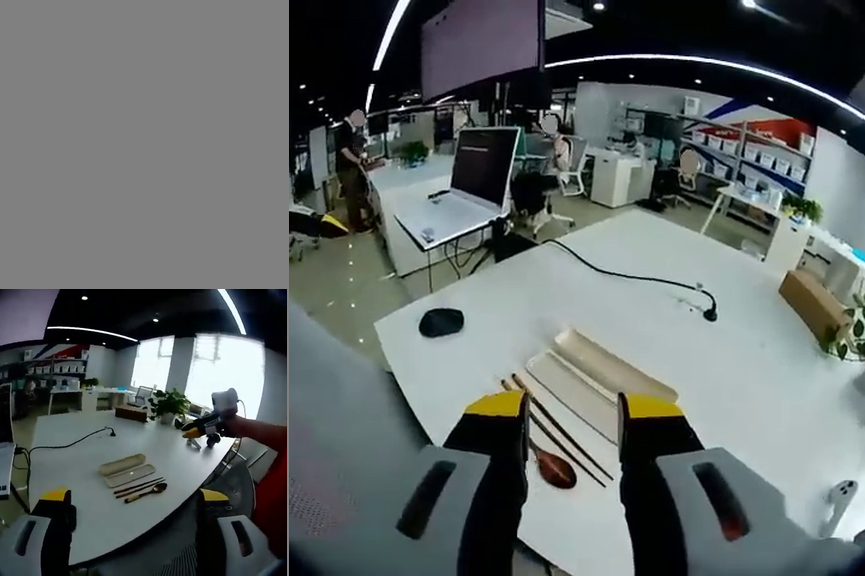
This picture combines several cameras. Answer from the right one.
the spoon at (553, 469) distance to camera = 0.3 m
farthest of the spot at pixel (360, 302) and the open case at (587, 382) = the spot at pixel (360, 302)
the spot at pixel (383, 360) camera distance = 1.2 m
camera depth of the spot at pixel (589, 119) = 5.4 m
